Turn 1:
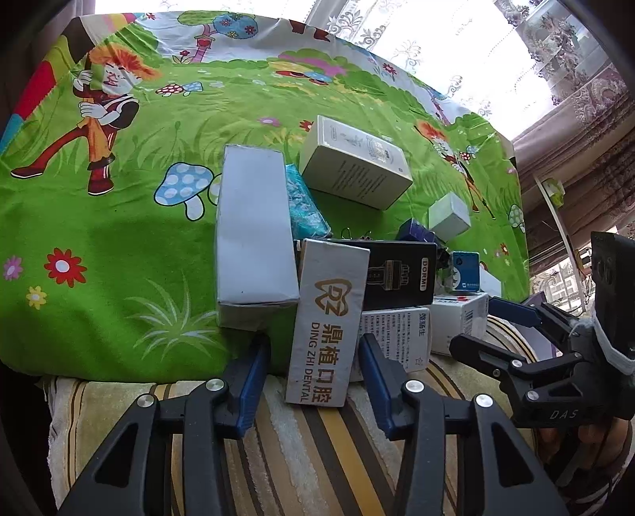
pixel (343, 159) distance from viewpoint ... 18 cm
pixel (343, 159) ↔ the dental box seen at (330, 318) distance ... 14 cm
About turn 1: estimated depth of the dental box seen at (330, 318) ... 11 cm
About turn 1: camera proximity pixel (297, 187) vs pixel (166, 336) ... Pixel (166, 336)
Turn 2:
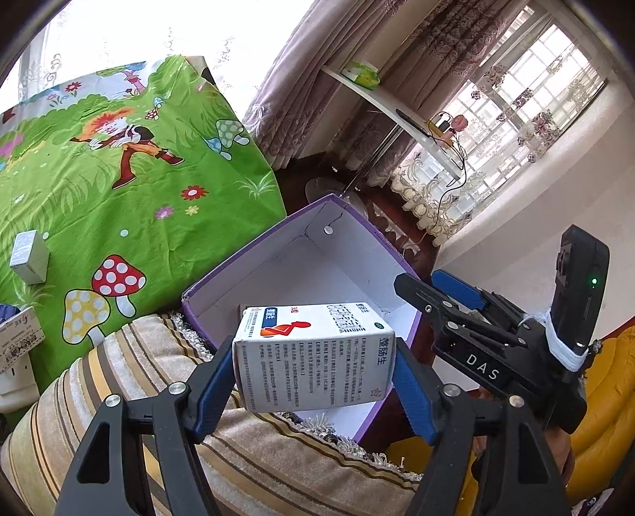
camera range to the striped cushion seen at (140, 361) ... 14 cm
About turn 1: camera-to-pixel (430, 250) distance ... 13 cm
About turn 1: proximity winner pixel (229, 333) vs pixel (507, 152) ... Pixel (229, 333)
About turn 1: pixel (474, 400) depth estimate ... 6 cm
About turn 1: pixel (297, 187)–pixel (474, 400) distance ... 17 cm
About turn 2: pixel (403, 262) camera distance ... 40 cm
